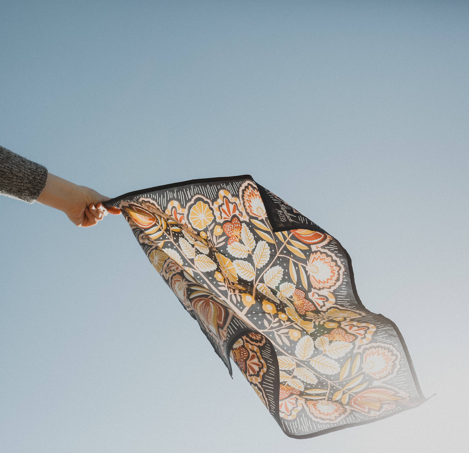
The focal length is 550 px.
### i need the depth for the floral printed scarf
101.7 centimeters

